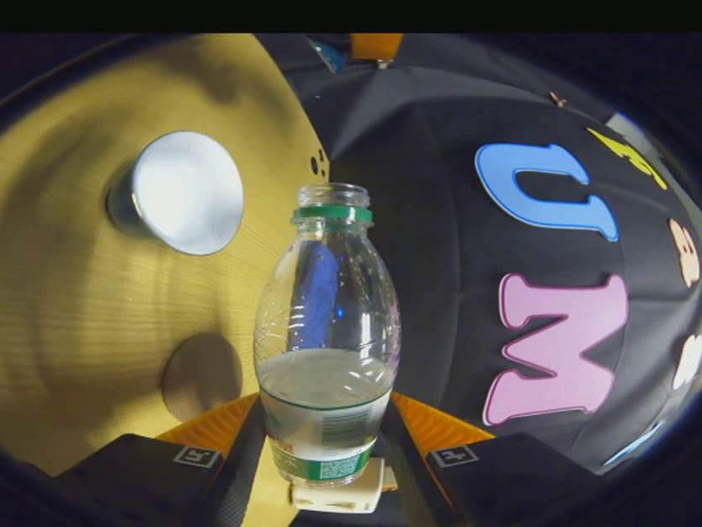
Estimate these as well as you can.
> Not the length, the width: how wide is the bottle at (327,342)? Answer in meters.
Probably around 0.061 m.
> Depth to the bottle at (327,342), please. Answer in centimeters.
9.9 cm or so.
